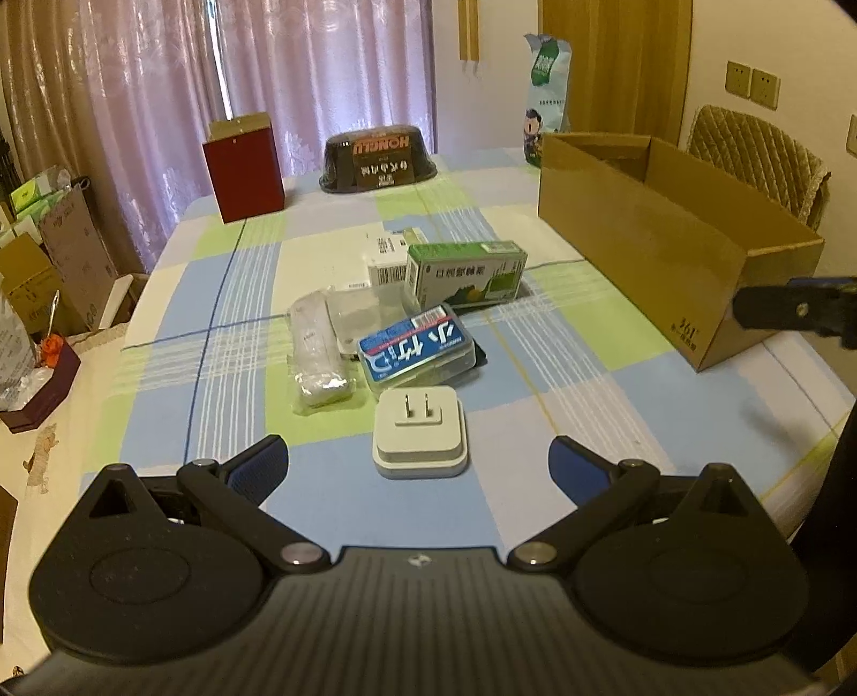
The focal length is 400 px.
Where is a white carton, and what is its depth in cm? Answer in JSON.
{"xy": [390, 250], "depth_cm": 41.2}
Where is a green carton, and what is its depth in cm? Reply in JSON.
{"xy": [465, 273], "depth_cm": 35.8}
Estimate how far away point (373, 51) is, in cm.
122.2
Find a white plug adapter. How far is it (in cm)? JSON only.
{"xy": [420, 434], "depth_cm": 25.6}
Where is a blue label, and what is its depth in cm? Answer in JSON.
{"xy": [415, 348], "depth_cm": 30.1}
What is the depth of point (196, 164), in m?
1.310
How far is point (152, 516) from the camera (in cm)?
6.0
